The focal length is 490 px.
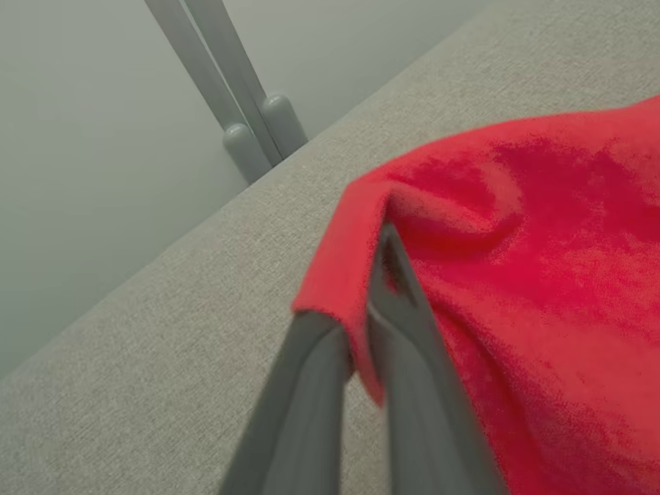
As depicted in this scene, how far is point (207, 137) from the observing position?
2.016 feet

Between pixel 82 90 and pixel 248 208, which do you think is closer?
pixel 248 208

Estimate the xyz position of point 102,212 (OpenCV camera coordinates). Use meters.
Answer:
(-0.269, -0.042, 0.581)

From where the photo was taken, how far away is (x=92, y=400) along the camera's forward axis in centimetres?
27.7

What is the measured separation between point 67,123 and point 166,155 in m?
0.116

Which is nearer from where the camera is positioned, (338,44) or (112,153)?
(112,153)

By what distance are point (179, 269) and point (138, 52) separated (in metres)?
0.306

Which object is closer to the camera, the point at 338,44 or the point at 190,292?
the point at 190,292

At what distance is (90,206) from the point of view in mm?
568

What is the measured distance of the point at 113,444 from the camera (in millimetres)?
253

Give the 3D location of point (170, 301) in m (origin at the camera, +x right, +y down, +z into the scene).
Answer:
(-0.099, 0.033, 0.311)

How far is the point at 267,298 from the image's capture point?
0.284 meters

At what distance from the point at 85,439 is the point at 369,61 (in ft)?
2.024

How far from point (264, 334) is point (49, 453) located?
127 mm

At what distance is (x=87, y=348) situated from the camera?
1.013 feet

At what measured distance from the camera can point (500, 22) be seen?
0.417 m

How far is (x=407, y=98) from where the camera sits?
382mm
